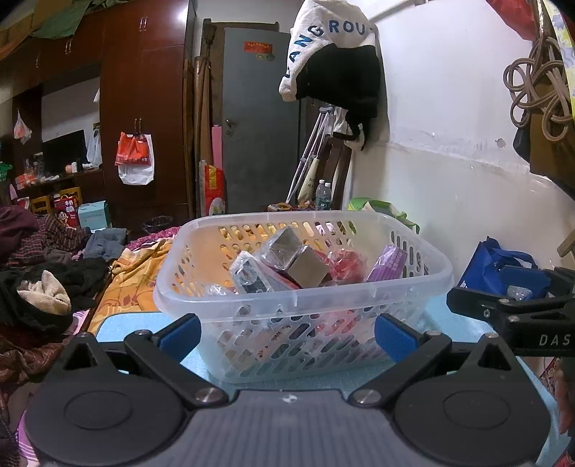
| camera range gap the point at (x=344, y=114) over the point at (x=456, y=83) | 60.1 cm |
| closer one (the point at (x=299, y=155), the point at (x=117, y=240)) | the point at (x=117, y=240) |
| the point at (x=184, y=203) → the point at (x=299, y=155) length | 121.0 cm |
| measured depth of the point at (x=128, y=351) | 8.1 cm |
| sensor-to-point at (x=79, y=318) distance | 70.9 cm |
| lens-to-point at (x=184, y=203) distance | 217.9 cm |
